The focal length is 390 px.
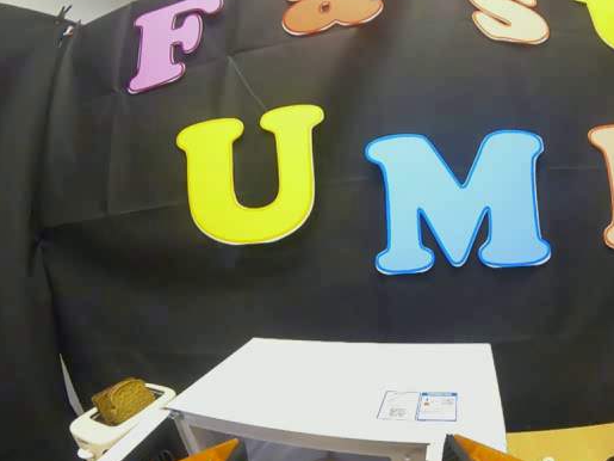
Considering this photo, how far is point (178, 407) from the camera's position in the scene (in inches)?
15.56

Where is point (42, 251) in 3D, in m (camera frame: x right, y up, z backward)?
(-0.712, -0.031, -0.843)

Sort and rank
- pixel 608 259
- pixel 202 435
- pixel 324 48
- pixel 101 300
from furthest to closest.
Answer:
pixel 101 300, pixel 324 48, pixel 608 259, pixel 202 435

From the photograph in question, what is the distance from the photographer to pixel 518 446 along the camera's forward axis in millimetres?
493

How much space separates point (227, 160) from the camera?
2.469 feet

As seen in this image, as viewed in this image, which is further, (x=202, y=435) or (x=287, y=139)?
(x=287, y=139)

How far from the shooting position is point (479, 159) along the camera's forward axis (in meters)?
0.640

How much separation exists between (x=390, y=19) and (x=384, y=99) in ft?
0.744

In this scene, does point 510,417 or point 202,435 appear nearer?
point 202,435

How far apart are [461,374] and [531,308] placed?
11.76 inches

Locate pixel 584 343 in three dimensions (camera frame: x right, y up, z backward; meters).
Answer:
(0.548, -0.233, -0.574)

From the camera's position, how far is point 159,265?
0.798 meters

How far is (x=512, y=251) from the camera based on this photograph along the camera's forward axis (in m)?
0.625

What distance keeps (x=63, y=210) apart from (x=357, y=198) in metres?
0.746

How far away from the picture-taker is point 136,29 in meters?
0.811

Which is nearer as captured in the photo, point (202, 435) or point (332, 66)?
point (202, 435)

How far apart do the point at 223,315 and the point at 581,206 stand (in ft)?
2.499

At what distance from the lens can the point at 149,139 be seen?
2.632 feet

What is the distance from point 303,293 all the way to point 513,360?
1.451ft

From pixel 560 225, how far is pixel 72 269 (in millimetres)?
1118

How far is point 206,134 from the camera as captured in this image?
76.2 cm

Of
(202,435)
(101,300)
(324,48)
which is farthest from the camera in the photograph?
(101,300)

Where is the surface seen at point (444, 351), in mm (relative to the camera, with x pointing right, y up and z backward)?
(199, -197, -502)
